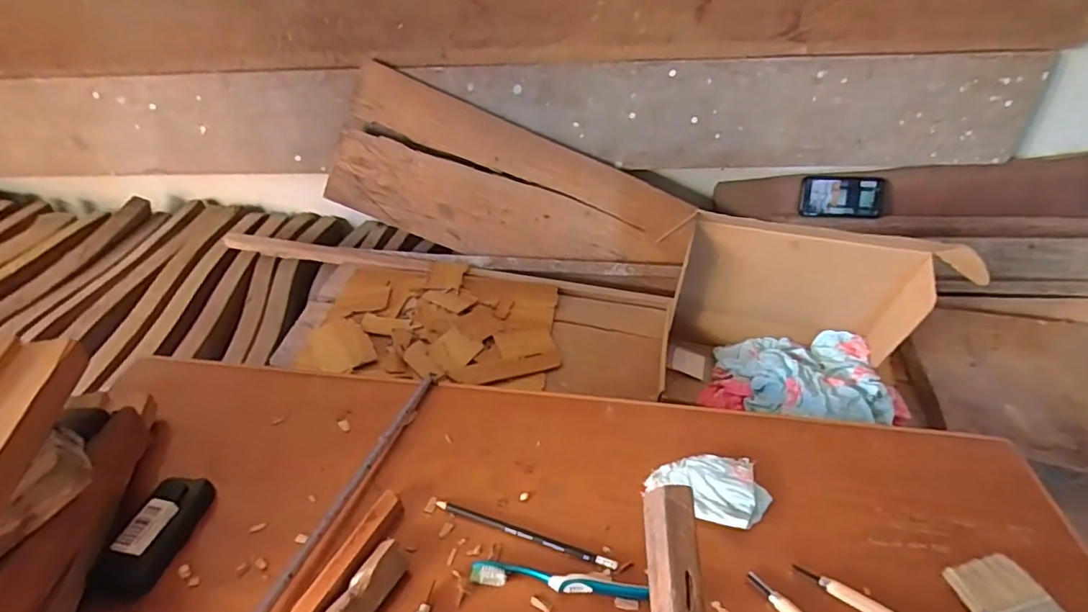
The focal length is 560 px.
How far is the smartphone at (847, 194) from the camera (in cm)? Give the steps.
Edge pixels: (800, 196), (884, 198)
True span across the line of sight ≈ 16.8 cm
Span in pixels = √((884 − 800)² + (198 − 196)²) = 84 px
Depth = focal length × true span ÷ span in pixels = 560 × 16.8 ÷ 84 = 112.0 cm
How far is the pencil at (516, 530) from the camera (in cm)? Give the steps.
Edge pixels: (434, 502), (620, 568)
True span across the line of sight ≈ 17.9 cm
Span in pixels = √((620 − 434)² + (568 − 502)²) = 197 px
Depth = focal length × true span ÷ span in pixels = 560 × 17.9 ÷ 197 = 50.9 cm
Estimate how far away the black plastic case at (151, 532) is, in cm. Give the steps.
Edge pixels: (199, 477), (107, 600)
True span across the line of sight ≈ 13.4 cm
Span in pixels = √((199 − 107)² + (600 − 477)²) = 154 px
Depth = focal length × true span ÷ span in pixels = 560 × 13.4 ÷ 154 = 48.7 cm
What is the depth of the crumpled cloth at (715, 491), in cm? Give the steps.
Edge pixels: (648, 476), (772, 500)
True span across the line of sight ≈ 12.2 cm
Span in pixels = √((772 − 648)² + (500 − 476)²) = 126 px
Depth = focal length × true span ÷ span in pixels = 560 × 12.2 ÷ 126 = 54.2 cm
